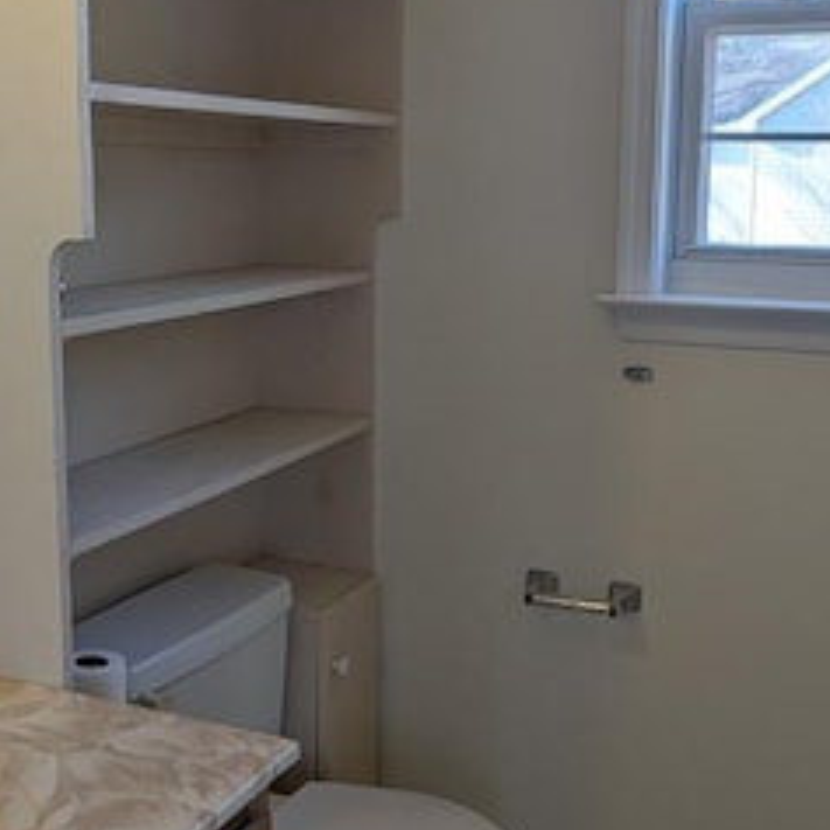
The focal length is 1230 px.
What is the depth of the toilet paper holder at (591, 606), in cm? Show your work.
Edges: (521, 588), (643, 604)
Actual size ≈ 21.9 cm
Size in pixels = √((643 - 521)² + (604 - 588)²) = 123 px
Distance from the camera = focal length × actual size / size in pixels = 1230 × 21.9 / 123 = 219.0 cm
